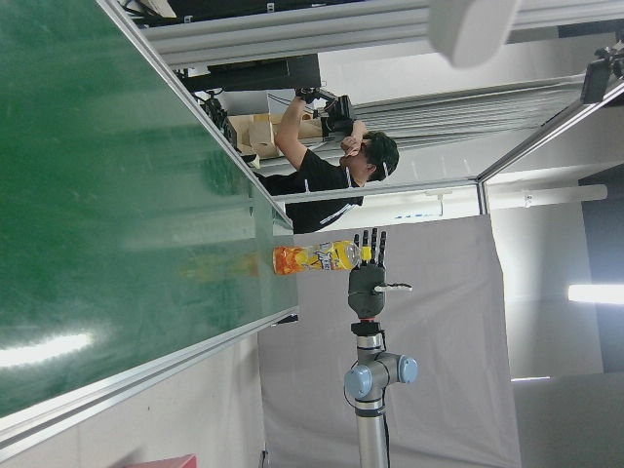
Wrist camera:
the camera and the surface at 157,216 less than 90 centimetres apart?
Yes.

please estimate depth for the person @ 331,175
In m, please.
Measured from the camera, the person @ 331,175 is 2.021 metres away.

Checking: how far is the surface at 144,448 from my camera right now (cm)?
Looking through the camera, the surface at 144,448 is about 74.4 centimetres away.

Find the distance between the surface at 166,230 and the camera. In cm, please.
The distance between the lens and the surface at 166,230 is 39.1 centimetres.

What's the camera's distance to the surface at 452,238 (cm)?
The surface at 452,238 has a depth from the camera of 169.5 centimetres.

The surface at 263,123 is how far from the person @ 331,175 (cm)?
The real-world distance between the person @ 331,175 and the surface at 263,123 is approximately 37.5 centimetres.

